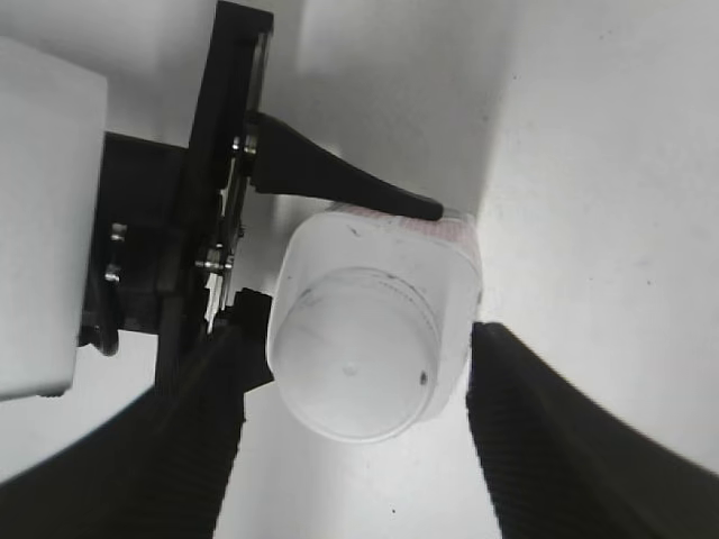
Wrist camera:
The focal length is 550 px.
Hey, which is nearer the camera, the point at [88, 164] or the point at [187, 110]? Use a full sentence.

Between the point at [88, 164] and the point at [187, 110], the one more in the foreground is the point at [88, 164].

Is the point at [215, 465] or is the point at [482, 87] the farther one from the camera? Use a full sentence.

Of the point at [215, 465] and the point at [482, 87], the more distant from the viewpoint is the point at [482, 87].

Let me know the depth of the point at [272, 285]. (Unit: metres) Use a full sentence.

The z-distance from the camera to the point at [272, 285] is 0.259 m.

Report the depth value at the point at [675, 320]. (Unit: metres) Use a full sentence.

The distance between the lens and the point at [675, 320] is 0.241 m.

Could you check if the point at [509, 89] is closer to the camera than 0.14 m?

no

